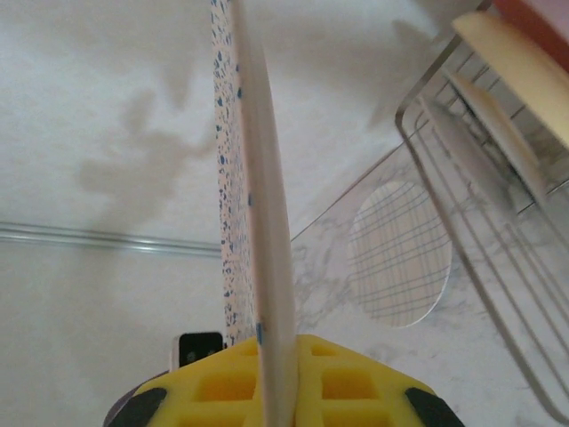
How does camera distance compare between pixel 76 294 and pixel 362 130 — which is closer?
pixel 362 130

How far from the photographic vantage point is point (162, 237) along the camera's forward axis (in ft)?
3.01

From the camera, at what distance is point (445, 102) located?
48.7 cm

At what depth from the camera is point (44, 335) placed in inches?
29.46

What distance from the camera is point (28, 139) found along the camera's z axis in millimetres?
532

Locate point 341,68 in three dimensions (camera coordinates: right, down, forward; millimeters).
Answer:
(78, -202, 474)

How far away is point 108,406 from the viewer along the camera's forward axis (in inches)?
29.33

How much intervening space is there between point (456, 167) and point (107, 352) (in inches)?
31.76

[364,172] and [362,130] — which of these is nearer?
[362,130]

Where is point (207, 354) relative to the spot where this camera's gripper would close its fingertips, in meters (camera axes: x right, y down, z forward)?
(-0.069, 0.087, 0.219)

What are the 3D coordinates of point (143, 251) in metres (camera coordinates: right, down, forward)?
(-0.372, 0.092, 0.921)

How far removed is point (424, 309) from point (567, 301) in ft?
0.65

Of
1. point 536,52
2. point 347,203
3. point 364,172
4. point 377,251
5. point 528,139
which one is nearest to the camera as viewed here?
point 536,52

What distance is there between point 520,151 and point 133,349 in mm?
842

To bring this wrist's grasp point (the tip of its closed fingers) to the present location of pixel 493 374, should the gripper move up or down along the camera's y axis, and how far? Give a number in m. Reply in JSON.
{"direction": "down", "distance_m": 0.161}

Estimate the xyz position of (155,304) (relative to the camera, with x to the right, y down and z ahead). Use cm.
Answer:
(-32.5, 22.2, 87.8)

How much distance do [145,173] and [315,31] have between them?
0.40m

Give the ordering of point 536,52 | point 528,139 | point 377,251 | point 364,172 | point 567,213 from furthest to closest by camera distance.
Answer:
point 364,172 > point 377,251 > point 528,139 > point 567,213 > point 536,52

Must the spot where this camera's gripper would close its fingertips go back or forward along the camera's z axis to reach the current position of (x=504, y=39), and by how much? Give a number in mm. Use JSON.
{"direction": "forward", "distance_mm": 174}

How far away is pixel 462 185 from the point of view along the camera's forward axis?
0.51 metres

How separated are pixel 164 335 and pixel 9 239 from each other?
1.363 ft

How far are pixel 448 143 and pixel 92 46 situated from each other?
1.332 feet

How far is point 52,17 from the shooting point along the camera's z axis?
0.37 metres

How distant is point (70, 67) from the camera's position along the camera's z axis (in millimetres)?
426

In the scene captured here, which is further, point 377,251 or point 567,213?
point 377,251

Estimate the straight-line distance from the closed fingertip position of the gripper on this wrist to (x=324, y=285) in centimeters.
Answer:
73.8

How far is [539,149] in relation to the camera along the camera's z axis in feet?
1.38
